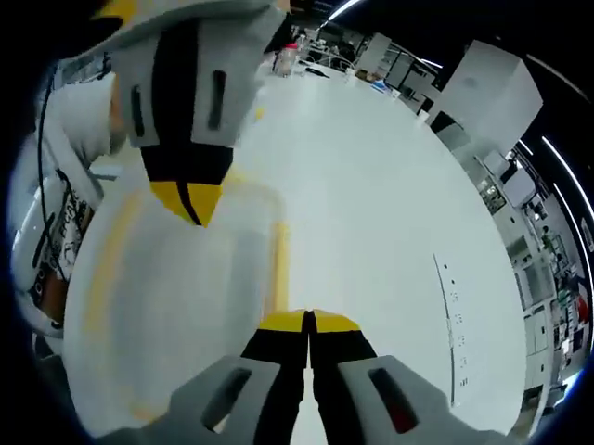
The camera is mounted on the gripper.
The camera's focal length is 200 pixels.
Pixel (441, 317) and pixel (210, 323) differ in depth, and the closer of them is pixel (210, 323).
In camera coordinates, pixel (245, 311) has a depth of 0.180 m.
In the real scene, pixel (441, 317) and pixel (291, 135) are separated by 0.508 m, point to point.
